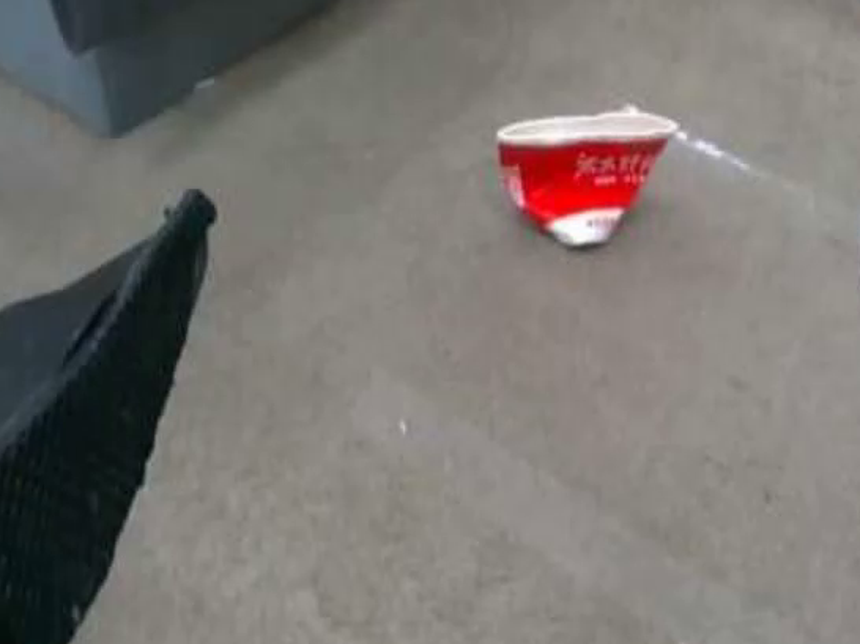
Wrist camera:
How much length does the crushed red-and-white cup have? 5.2 in
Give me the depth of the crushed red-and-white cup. 26.8 in
